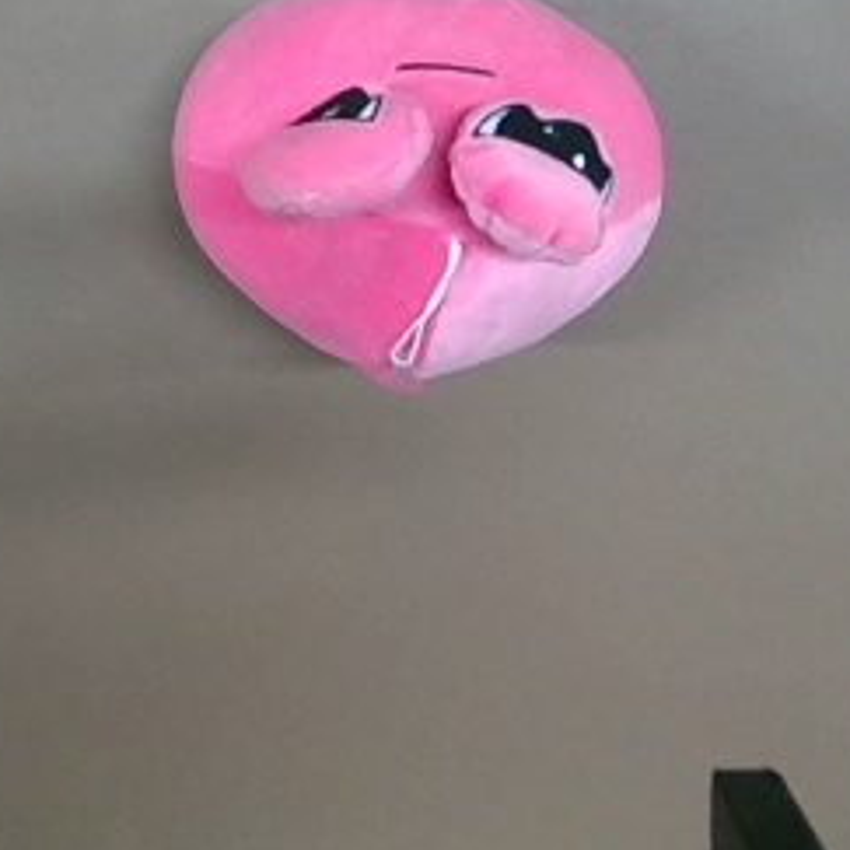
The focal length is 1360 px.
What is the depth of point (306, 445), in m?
0.63
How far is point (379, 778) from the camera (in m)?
0.67
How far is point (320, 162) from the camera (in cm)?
40.6
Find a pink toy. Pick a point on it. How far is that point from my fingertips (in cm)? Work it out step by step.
Where the fingertips would meet: pixel (314, 799), depth ≈ 16.4 cm
Pink toy: pixel (414, 152), depth ≈ 41.4 cm
Ahead = object depth - fingertip depth = 41.4 - 16.4 = 25.0 cm
Right of the fingertips ≈ 1.4 cm
Down from the fingertips ≈ -10.7 cm
Distance = sqrt(ahead^2 + right^2 + down^2) = sqrt(25.0^2 + 1.4^2 + (-10.7)^2) = 27.2 cm
